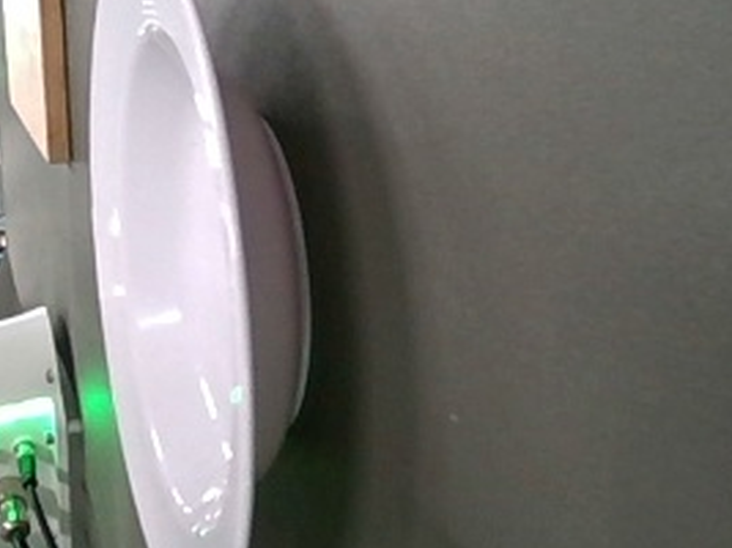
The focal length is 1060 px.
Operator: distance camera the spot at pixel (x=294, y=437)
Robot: approx. 32.4 cm
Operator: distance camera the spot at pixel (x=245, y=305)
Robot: approx. 23.2 cm
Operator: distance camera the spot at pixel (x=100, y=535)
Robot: approx. 79.7 cm
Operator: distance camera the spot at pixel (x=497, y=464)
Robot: approx. 20.7 cm
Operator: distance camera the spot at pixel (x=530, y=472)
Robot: approx. 19.6 cm
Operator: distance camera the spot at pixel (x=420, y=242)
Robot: approx. 22.9 cm
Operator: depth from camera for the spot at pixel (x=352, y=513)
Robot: approx. 28.2 cm
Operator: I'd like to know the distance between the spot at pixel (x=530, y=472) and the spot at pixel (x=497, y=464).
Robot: approx. 1.2 cm
